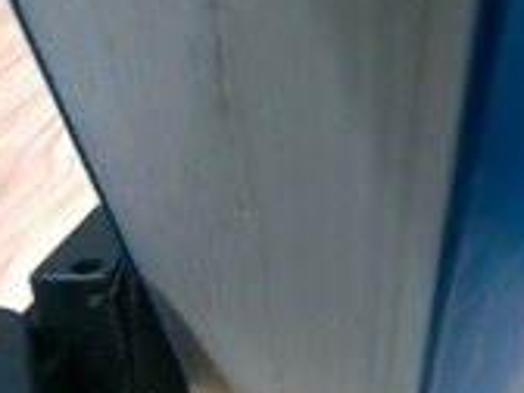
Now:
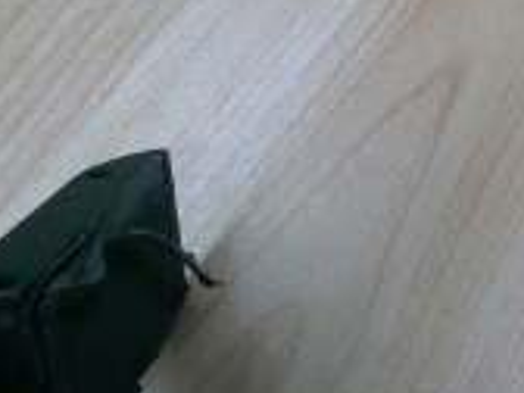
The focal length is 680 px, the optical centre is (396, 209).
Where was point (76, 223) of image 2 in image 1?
on the gripper
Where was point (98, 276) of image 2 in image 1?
on the gripper
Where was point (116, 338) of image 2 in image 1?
on the gripper
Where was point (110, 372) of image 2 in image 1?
on the gripper
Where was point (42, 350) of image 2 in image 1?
on the gripper
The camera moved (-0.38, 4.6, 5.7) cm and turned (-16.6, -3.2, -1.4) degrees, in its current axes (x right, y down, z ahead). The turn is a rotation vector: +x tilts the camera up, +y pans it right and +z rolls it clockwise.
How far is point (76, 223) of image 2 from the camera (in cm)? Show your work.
Same point in image 1: it moves with the camera, so can't triangulate
Depth by eye ≈ 7.0 cm
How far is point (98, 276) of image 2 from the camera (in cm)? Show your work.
Same point in image 1: it moves with the camera, so can't triangulate
Depth by eye ≈ 6.6 cm
